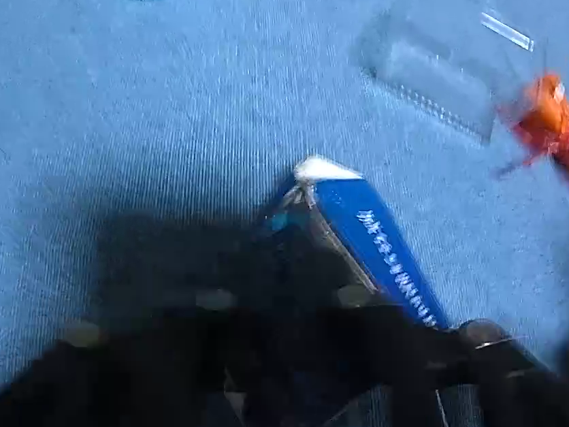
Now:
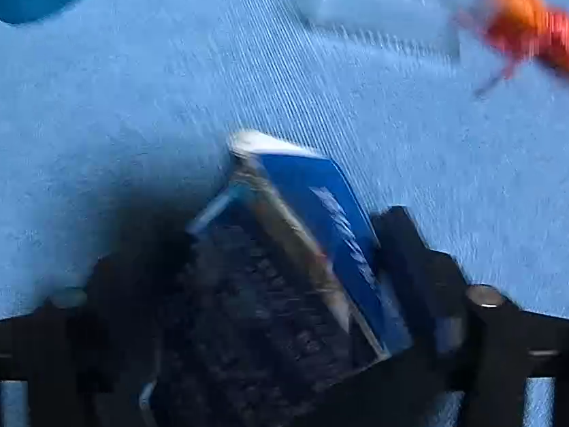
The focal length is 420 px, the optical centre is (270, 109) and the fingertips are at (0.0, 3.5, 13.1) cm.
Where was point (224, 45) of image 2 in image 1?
[301, 71]
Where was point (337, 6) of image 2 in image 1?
[402, 67]
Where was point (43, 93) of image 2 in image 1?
[134, 62]
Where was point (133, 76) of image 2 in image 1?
[219, 72]
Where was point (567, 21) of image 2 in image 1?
out of view
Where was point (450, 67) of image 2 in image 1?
[480, 145]
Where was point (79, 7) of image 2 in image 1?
out of view
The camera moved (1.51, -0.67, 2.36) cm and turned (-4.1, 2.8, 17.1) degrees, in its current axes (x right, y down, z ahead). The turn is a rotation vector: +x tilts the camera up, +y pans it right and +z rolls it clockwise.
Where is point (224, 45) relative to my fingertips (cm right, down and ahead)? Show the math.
In image 1: (301, 71)
Lens distortion: small
With the camera's turn undone = (301, 71) rotated by (4.1, -2.8, -17.1) degrees = (264, 37)
Parallax in x = 264 - 224 = 40 px
Pixels from centre = 264 - 270 = -6 px
Depth = (focal length * move right - pixels from centre * move ahead) / parallax = (420 * 1.51 - (-6) * 2.36) / 40 = (634.2 - (-14.16)) / 40 = 648.36 / 40 = 16.2 cm
Right of the camera = (x - centre x) * depth / focal length = (224 - 270) * 16.2 / 420 = -1.8 cm
Down from the camera = (y - centre y) * depth / focal length = (45 - 109) * 16.2 / 420 = -2.5 cm
From the fingertips = (right, down, depth) - fingertips = (-1.8, -2.5, 16.2) - (0.0, 3.5, 13.1) = (-1.8, -6.0, 3.1) cm
If I closed now, would that point be between the fingertips? no
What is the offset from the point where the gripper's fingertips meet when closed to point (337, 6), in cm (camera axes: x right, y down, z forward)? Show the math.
In image 1: (402, 67)
Lens distortion: too large to triangulate
Depth by eye ~ 16.7 cm
Right of the camera ~ 2.8 cm
Down from the camera ~ -4.2 cm
From the fingertips = (right, down, depth) - fingertips = (2.8, -4.2, 16.7) - (0.0, 3.5, 13.1) = (2.8, -7.7, 3.6) cm
If I closed now, would that point be between the fingertips? no
